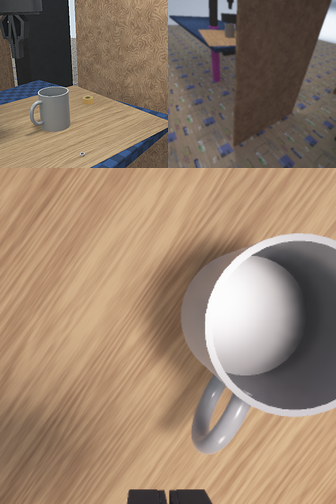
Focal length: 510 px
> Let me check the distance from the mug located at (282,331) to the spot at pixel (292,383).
approx. 5.1 centimeters
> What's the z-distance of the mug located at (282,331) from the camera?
approx. 31.6 centimeters
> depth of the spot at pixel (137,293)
approx. 31.0 centimeters
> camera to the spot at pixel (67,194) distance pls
approx. 30.1 centimeters
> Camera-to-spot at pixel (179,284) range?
approx. 31.2 centimeters
